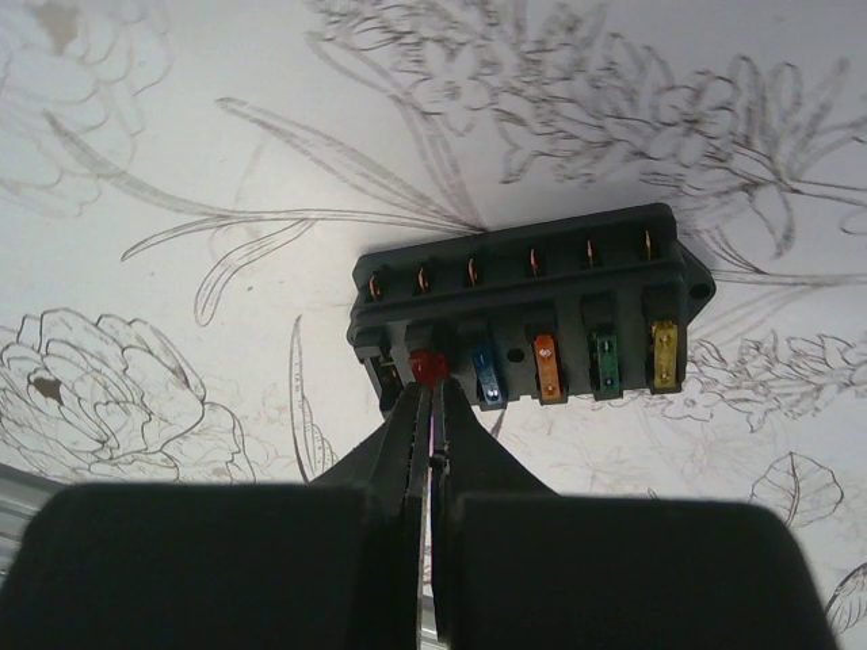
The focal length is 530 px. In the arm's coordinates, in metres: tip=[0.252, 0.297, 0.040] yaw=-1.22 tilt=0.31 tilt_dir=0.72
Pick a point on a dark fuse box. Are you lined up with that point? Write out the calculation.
Dark fuse box: pixel (556, 310)
Where the gripper would land: (434, 318)
Gap right in the image ≈ 0.036 m
Gap up in the image ≈ 0.023 m
Image right, in the arm's axes = (cos(yaw), sin(yaw)) = (cos(-1.22), sin(-1.22)) = (0.344, -0.939)
Image up, in the arm's axes = (-sin(yaw), cos(yaw)) = (0.939, 0.344)
Move = gap right · image right + gap up · image up = 0.036 · (0.344, -0.939) + 0.023 · (0.939, 0.344) = (0.034, -0.026) m
New position = tip + move = (0.252, 0.297) + (0.034, -0.026) = (0.286, 0.271) m
Distance to move = √(0.034² + (-0.026)²) = 0.043 m
Lined up (within 0.02 m)? 0.043 ≥ 0.02, so no
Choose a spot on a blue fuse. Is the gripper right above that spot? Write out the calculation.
Blue fuse: pixel (482, 355)
Where the gripper would land: (434, 318)
Gap right in the image ≈ 0.017 m
Gap up in the image ≈ 0.010 m (as if seen from straight overhead; perspective puts the point's pixel below the landing spot)
Image right, in the arm's axes = (cos(yaw), sin(yaw)) = (cos(-1.22), sin(-1.22)) = (0.344, -0.939)
Image up, in the arm's axes = (-sin(yaw), cos(yaw)) = (0.939, 0.344)
Move = gap right · image right + gap up · image up = 0.017 · (0.344, -0.939) + 0.010 · (0.939, 0.344) = (0.015, -0.013) m
New position = tip + move = (0.252, 0.297) + (0.015, -0.013) = (0.267, 0.284) m
Distance to move = √(0.015² + (-0.013)²) = 0.01985 m
Lined up (within 0.02 m)? 0.01985 < 0.02, so yes
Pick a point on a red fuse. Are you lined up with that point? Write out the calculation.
Red fuse: pixel (428, 366)
Where the gripper would land: (434, 318)
Gap right in the image ≈ 0.004 m
Gap up in the image ≈ 0.007 m (as if seen from straight overhead; perspective puts the point's pixel below the landing spot)
Image right, in the arm's axes = (cos(yaw), sin(yaw)) = (cos(-1.22), sin(-1.22)) = (0.344, -0.939)
Image up, in the arm's axes = (-sin(yaw), cos(yaw)) = (0.939, 0.344)
Move = gap right · image right + gap up · image up = 0.004 · (0.344, -0.939) + 0.007 · (0.939, 0.344) = (0.008, -0.001) m
New position = tip + move = (0.252, 0.297) + (0.008, -0.001) = (0.260, 0.296) m
Distance to move = √(0.008² + (-0.001)²) = 0.008 m
Lined up (within 0.02 m)? 0.008 < 0.02, so yes
